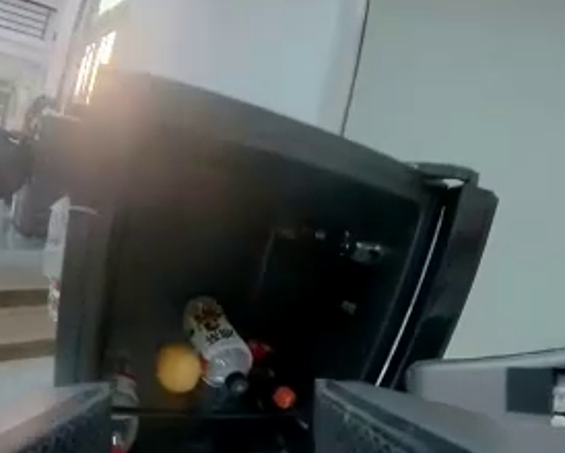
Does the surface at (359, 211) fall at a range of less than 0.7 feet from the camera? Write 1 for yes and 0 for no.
0
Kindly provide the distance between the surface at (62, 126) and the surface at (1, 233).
3.1 feet
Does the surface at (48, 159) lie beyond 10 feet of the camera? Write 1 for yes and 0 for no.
0
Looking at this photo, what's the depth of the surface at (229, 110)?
0.8 feet
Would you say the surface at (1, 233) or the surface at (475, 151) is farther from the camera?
The surface at (1, 233)
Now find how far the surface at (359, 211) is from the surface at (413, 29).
5.0 feet
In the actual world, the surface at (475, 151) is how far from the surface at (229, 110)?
4.5 feet
